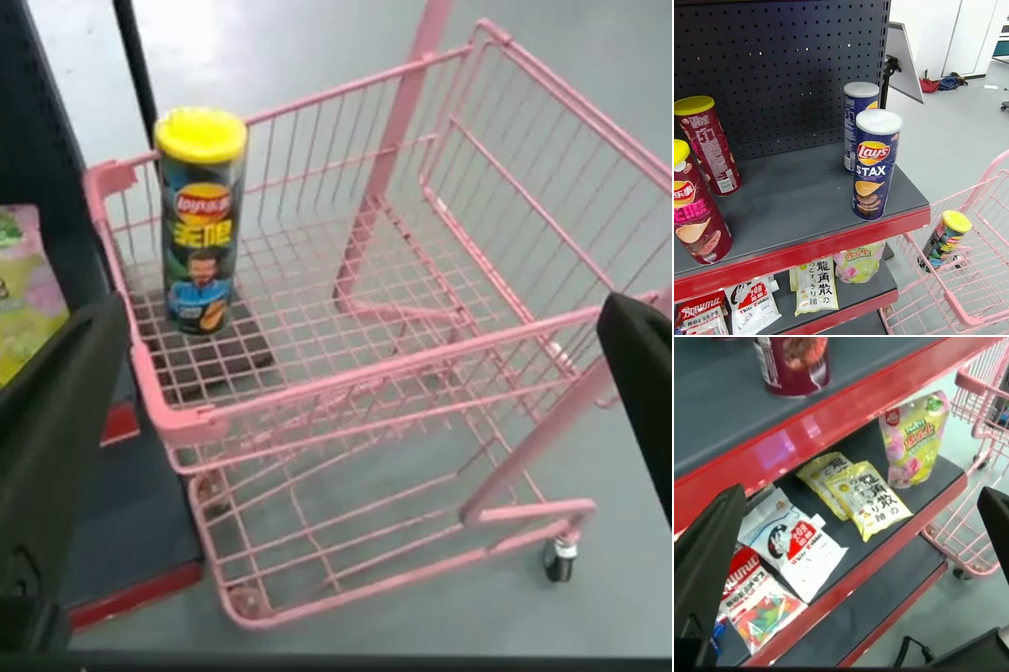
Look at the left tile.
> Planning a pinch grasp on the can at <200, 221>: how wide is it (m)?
0.058 meters
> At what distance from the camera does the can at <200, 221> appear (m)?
0.490 meters
